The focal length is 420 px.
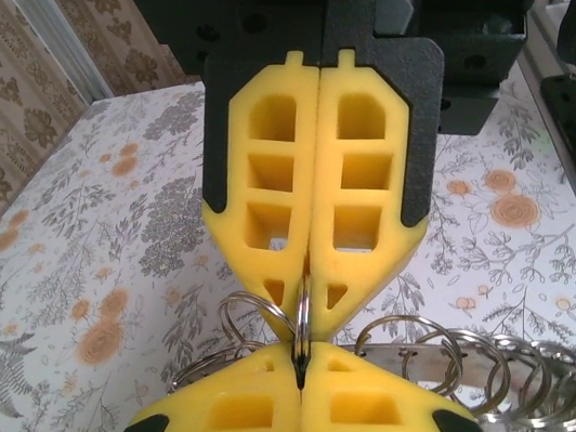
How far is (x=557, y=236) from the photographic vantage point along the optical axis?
0.345m

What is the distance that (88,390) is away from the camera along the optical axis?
0.368 meters

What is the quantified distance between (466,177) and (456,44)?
13.06 inches

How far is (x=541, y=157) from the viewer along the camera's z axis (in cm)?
40.7

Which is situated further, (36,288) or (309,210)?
(36,288)

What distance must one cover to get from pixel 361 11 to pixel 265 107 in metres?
0.029

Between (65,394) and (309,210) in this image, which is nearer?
(309,210)

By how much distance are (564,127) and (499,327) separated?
23.3 centimetres

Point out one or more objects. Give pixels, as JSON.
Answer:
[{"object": "keyring", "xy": [304, 314]}, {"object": "flat metal strip", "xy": [435, 361]}]

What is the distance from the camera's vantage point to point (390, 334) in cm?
32.8

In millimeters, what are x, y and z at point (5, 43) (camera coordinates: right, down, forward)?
(-453, -277, 672)

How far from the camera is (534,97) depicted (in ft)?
1.541

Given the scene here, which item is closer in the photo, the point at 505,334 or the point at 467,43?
the point at 467,43

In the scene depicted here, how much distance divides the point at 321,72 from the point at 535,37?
0.593 meters

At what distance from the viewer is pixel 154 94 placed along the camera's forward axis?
739mm

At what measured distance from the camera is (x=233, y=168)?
3.73 inches

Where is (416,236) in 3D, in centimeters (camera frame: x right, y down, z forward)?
(2.7, 0.4, 8.9)

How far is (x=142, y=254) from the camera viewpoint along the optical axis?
466mm
